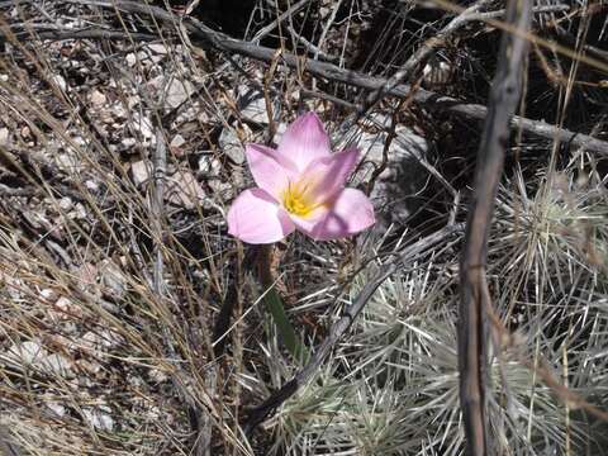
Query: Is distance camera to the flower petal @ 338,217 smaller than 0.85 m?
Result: yes
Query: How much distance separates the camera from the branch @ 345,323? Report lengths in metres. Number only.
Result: 0.583
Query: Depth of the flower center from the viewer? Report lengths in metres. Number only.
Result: 0.562
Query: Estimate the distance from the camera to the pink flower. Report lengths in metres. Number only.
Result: 0.561
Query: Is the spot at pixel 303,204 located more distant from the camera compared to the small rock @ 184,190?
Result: no
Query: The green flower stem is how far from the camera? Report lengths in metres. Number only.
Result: 0.558
